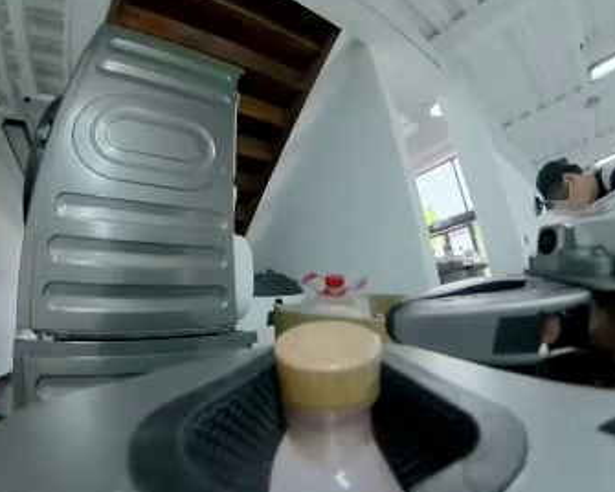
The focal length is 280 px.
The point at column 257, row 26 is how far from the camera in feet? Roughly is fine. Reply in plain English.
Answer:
It's about 4 feet away.
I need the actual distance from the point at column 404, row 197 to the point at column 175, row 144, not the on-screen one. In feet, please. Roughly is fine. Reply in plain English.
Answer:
Straight line: 3 feet.
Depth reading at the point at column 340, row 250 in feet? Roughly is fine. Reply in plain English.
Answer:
The depth is 5 feet.
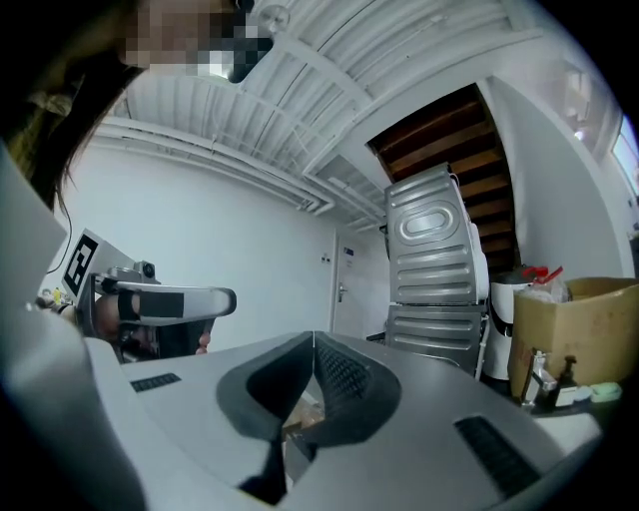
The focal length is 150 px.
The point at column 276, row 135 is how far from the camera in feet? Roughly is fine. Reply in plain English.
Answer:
It's about 5 feet away.
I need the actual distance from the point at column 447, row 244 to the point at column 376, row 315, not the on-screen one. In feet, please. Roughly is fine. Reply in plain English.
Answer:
Straight line: 9 feet.
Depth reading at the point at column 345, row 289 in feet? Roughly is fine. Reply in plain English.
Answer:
The depth is 8 feet.
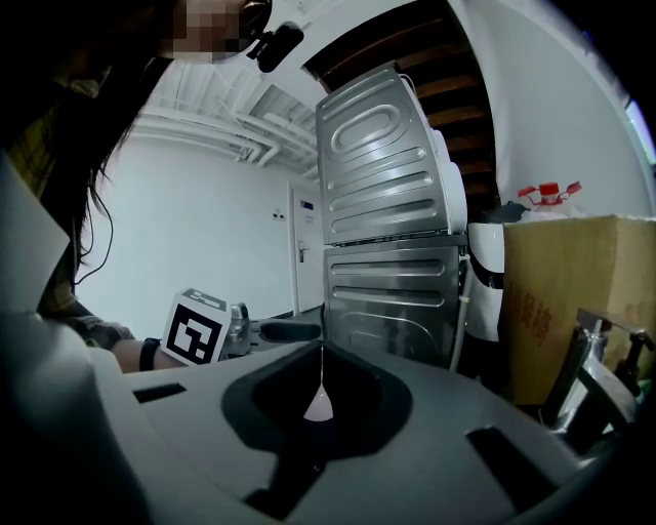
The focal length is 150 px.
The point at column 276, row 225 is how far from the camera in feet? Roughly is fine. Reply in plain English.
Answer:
It's about 7 feet away.
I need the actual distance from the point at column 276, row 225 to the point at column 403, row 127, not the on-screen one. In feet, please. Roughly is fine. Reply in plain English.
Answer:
Straight line: 6 feet.
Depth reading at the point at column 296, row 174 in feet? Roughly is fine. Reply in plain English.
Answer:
The depth is 8 feet.
